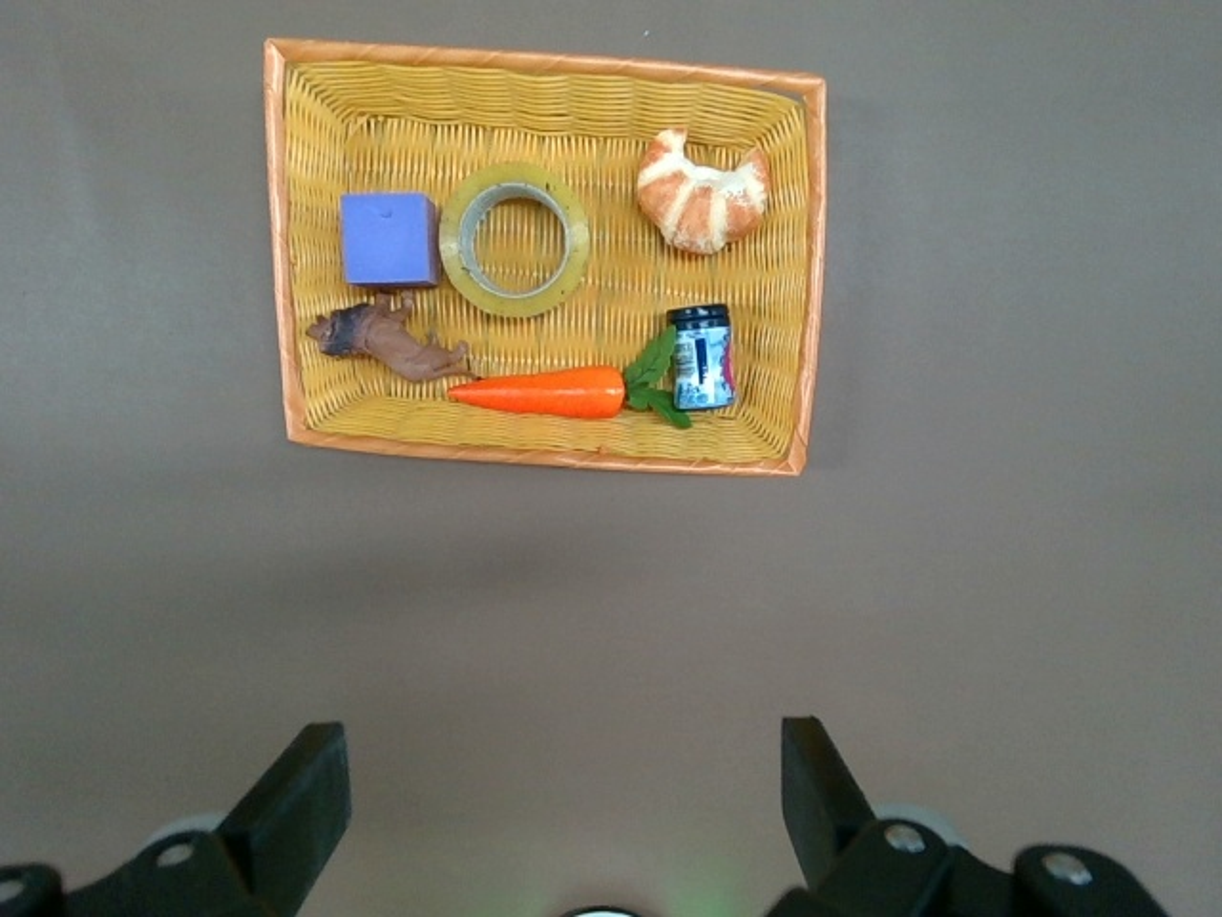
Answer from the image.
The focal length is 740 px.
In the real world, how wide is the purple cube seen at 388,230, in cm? 6.7 centimetres.
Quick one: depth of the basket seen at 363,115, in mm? 562 millimetres.
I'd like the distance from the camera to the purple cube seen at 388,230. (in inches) 20.9 inches.
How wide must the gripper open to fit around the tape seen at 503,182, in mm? 110 millimetres.
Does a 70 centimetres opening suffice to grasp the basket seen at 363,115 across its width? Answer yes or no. Yes.
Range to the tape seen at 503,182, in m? 0.536 metres.
